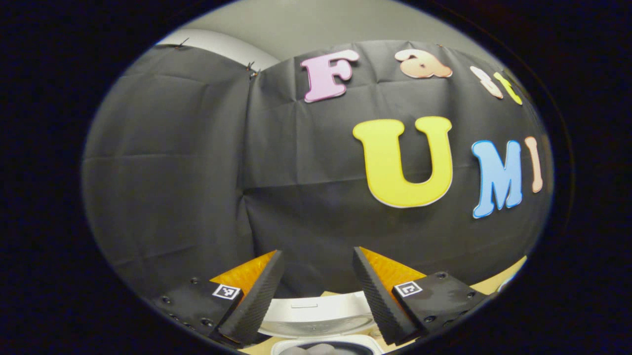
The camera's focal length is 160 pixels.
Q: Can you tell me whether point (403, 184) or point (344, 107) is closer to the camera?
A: Point (403, 184)
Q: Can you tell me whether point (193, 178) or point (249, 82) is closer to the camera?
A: Point (193, 178)
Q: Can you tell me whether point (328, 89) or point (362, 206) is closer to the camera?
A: Point (362, 206)
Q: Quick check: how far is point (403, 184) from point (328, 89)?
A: 534 millimeters
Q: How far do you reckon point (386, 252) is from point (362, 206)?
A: 227 millimeters
